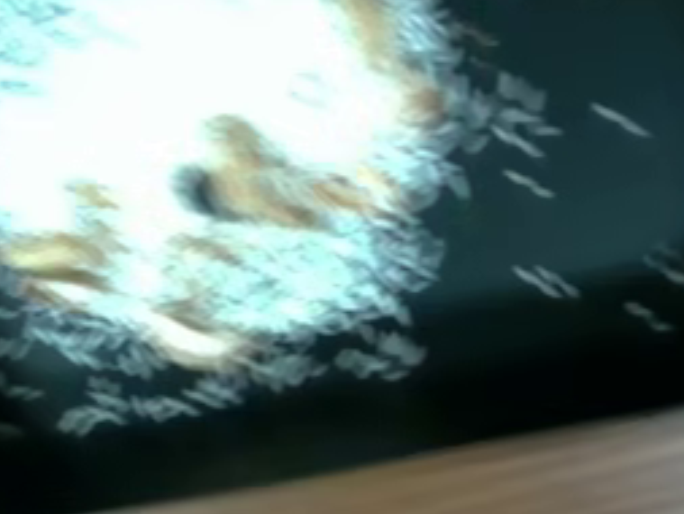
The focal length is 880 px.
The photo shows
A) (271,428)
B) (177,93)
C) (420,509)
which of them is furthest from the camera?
(420,509)

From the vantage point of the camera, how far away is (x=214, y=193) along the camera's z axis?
0.245 m

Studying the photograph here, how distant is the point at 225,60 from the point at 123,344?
0.292 feet

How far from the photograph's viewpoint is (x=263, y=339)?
0.261m

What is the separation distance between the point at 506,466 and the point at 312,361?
0.067m

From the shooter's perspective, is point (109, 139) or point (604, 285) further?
point (604, 285)

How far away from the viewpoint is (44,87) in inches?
9.36

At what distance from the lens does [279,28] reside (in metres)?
0.239

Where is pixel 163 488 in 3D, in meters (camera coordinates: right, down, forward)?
(-0.050, 0.066, 0.244)

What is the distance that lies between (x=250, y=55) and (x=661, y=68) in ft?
0.347

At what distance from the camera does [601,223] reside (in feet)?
0.856

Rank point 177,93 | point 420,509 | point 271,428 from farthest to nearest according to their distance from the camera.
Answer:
point 420,509 → point 271,428 → point 177,93

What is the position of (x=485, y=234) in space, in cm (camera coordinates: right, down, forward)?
(3.8, -0.6, 25.9)

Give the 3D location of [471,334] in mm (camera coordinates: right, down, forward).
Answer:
(35, 22, 266)

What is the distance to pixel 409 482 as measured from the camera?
0.917 ft

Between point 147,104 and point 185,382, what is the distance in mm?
85

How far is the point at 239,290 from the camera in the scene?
10.07 inches

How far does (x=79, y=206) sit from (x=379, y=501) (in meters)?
0.130

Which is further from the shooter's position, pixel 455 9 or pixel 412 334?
pixel 412 334

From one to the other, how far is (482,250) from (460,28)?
0.199 feet

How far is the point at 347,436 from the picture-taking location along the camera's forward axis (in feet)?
0.830

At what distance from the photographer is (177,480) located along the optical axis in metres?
0.248

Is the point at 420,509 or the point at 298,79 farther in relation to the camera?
the point at 420,509
